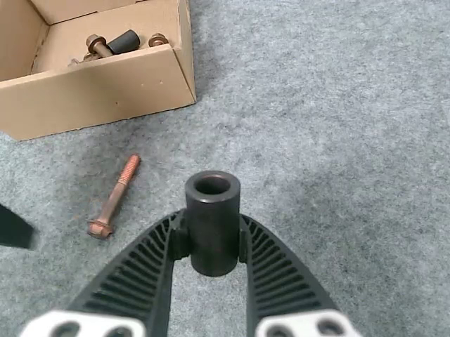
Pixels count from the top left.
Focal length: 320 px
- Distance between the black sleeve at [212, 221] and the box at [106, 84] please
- 19.9 centimetres
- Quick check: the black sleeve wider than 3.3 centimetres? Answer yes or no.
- no
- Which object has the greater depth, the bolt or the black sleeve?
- the bolt
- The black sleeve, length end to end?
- 4.3 centimetres
